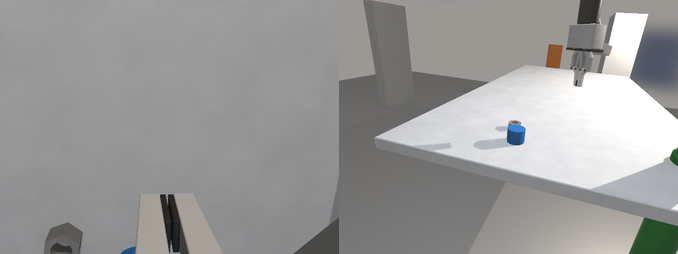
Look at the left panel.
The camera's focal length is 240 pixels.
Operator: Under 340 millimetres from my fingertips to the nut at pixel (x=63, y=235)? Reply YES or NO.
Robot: YES
